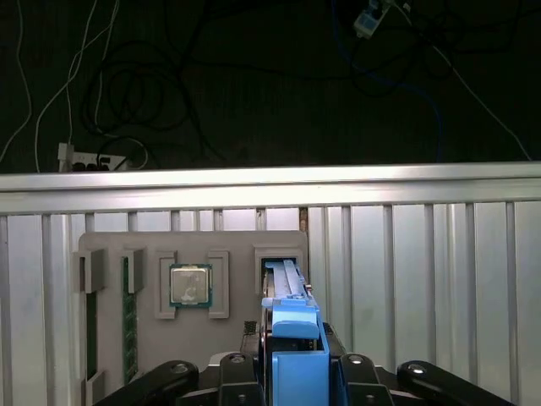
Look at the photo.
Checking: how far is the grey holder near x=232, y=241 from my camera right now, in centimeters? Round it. 30 centimeters.
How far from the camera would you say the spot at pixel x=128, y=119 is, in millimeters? 1145 millimeters.
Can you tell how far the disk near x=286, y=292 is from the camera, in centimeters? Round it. 18 centimeters.
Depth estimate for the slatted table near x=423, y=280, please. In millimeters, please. 317 millimeters.
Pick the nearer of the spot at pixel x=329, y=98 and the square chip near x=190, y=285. The square chip near x=190, y=285.
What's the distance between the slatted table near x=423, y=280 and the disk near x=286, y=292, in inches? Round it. 8 inches.
